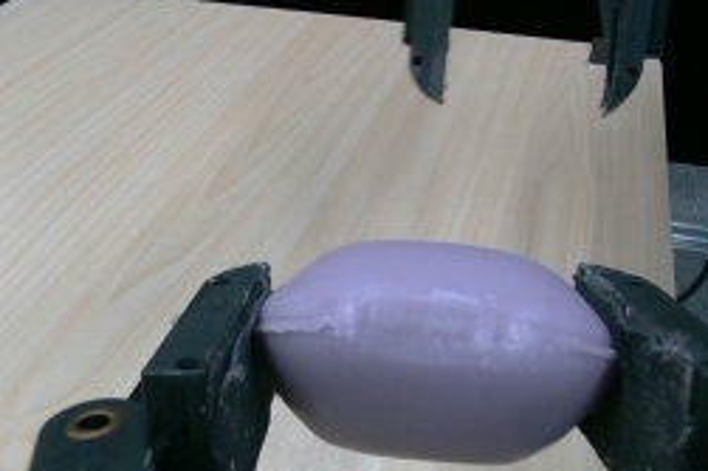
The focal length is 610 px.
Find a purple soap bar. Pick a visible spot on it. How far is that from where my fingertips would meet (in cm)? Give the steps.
Where the fingertips would meet: at (424, 305), depth ≈ 11.4 cm
Purple soap bar: at (441, 348), depth ≈ 7.9 cm
Forward = object depth - fingertip depth = 7.9 - 11.4 = -3.5 cm
Right of the fingertips ≈ -0.1 cm
Down from the fingertips ≈ 0.3 cm
Distance = sqrt(forward^2 + right^2 + down^2) = sqrt((-3.5)^2 + (-0.1)^2 + 0.3^2) = 3.5 cm
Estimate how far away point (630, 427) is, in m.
0.08
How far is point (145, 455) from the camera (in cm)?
6.3
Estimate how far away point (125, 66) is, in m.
0.48
